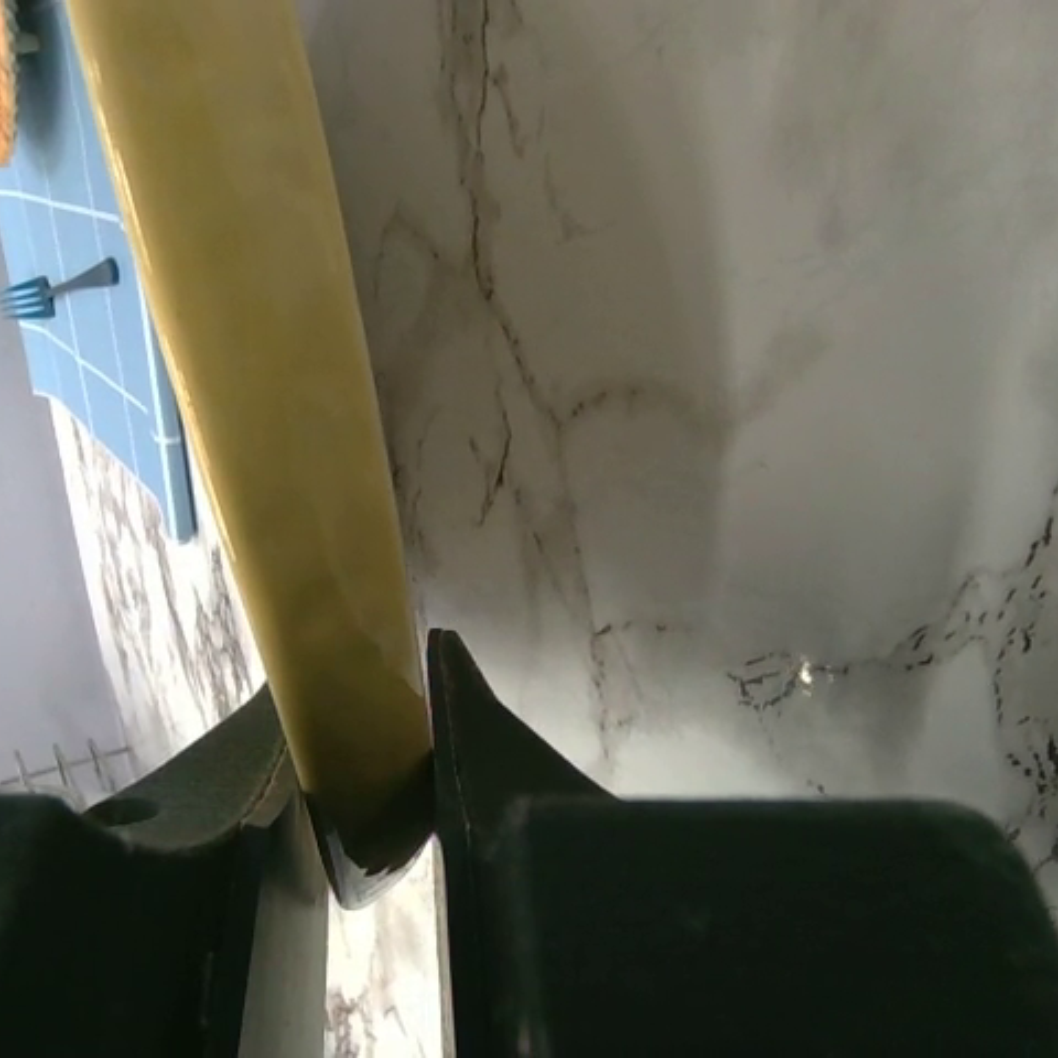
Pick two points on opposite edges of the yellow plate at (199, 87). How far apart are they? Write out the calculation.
True size: about 1.6 cm
Edge pixels: (196, 457), (375, 409)
Size in the image = sqrt((375 - 196)^2 + (457 - 409)^2) = 185 px
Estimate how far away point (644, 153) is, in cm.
12.8
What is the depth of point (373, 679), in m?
0.089
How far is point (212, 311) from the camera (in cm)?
6.9
